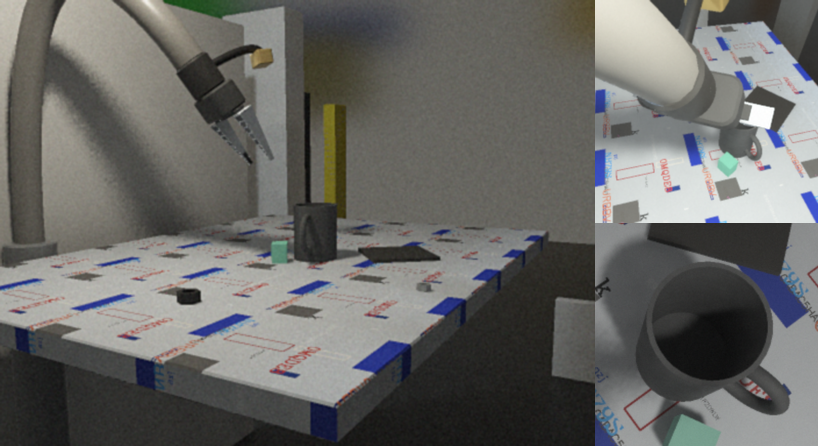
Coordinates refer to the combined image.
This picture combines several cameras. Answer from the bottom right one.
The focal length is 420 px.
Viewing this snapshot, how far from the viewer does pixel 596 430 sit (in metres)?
0.292

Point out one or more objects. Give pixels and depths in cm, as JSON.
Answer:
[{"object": "block", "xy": [691, 439], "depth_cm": 27.6}, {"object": "mug", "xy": [708, 338], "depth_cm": 32.4}]

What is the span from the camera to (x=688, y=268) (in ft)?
0.793

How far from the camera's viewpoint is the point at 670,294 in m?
0.272

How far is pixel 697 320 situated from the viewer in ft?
1.069

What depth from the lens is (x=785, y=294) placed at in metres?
0.352

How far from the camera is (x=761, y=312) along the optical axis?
0.252 metres
